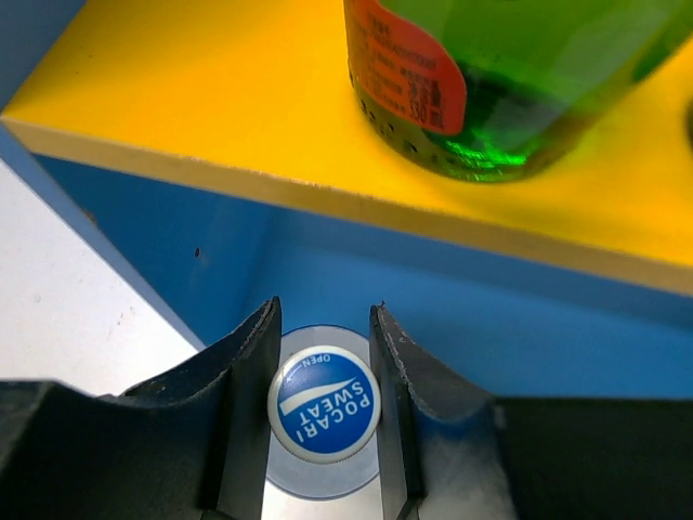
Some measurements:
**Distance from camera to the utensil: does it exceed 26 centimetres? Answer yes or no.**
Not in frame.

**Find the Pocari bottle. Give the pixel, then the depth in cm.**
[324, 403], 10.6 centimetres

